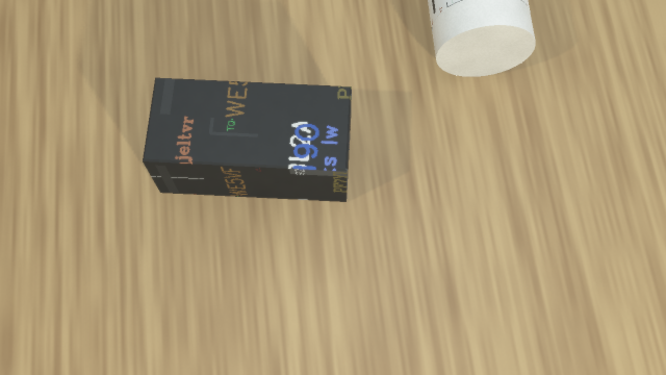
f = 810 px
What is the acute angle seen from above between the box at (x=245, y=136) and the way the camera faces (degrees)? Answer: 86°
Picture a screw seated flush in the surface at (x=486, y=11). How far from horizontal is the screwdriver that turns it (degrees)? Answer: 84°
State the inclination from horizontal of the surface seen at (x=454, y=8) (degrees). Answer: 41°
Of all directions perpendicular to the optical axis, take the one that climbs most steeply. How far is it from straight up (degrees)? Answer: 69°
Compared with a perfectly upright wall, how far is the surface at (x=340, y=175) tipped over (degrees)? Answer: 1°
